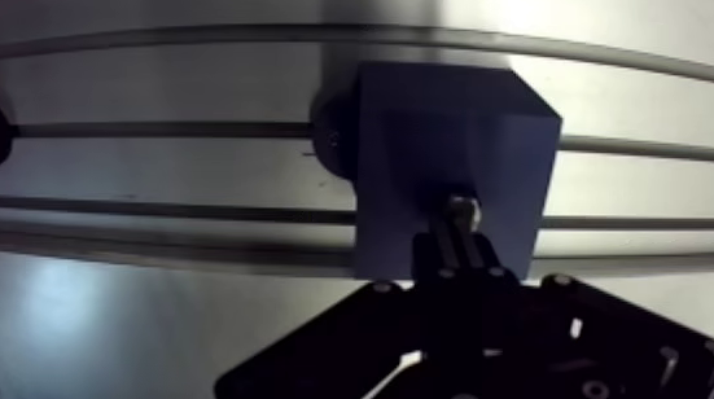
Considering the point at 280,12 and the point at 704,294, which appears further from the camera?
the point at 704,294

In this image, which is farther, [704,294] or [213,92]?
[704,294]

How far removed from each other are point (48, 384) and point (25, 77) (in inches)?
10.46

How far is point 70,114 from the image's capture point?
0.241m

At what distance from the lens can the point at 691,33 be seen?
0.213 metres

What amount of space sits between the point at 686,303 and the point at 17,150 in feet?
1.495

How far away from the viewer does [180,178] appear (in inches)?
10.25

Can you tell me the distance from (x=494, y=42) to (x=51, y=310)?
333 millimetres

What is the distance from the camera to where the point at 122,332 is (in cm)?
30.6

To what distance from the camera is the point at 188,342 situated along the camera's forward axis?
307 millimetres

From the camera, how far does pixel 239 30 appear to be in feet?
0.745

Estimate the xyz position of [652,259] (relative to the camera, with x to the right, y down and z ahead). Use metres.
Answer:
(0.194, 0.041, 0.284)

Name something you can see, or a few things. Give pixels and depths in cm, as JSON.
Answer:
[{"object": "slotted counter", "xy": [138, 70], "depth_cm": 23.0}, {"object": "blue block", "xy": [442, 136], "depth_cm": 17.3}]

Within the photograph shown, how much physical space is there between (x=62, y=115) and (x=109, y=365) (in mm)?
192

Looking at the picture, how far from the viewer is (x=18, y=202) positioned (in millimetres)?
274

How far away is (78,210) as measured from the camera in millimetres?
275

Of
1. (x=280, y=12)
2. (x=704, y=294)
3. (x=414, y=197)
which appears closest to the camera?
(x=414, y=197)

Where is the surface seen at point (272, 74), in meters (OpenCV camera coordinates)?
(-0.041, -0.060, 0.232)
